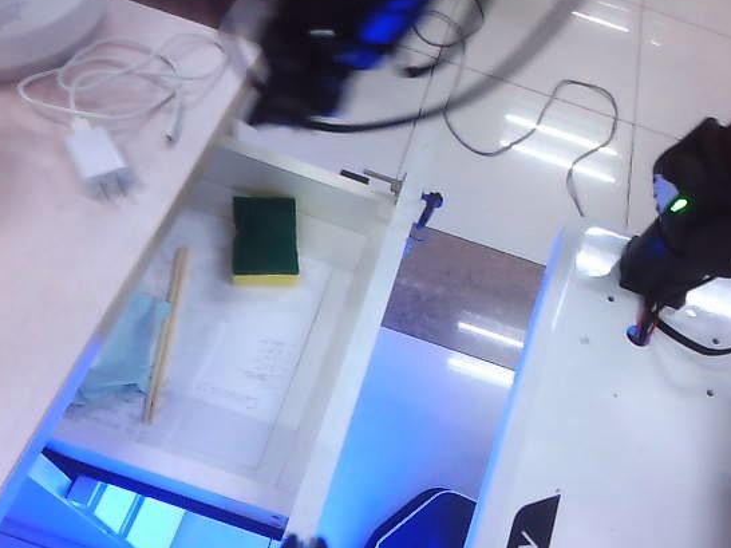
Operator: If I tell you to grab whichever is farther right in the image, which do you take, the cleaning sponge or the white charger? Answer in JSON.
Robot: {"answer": "the cleaning sponge"}
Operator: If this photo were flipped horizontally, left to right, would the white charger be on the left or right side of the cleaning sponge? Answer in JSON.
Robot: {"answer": "right"}
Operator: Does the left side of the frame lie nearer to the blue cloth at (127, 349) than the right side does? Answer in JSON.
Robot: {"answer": "yes"}
